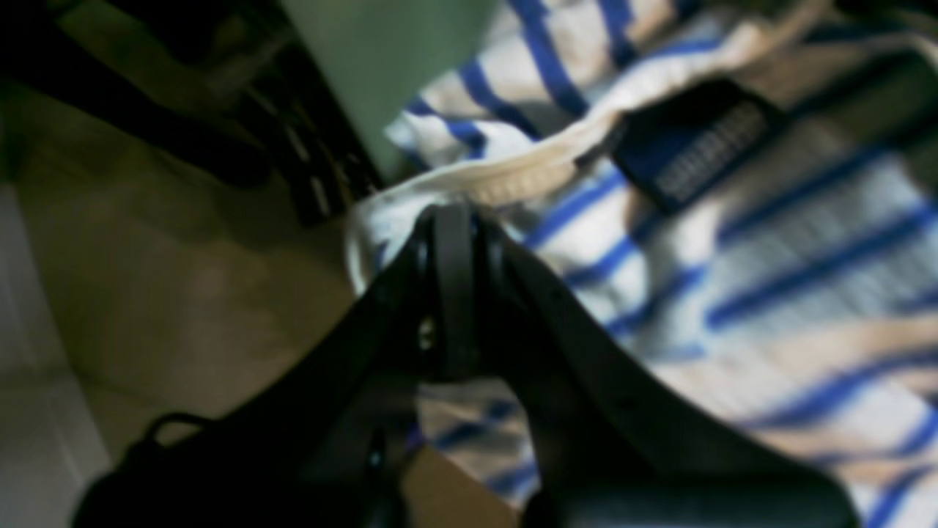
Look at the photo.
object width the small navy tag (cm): 3.6
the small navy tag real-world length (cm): 5.3
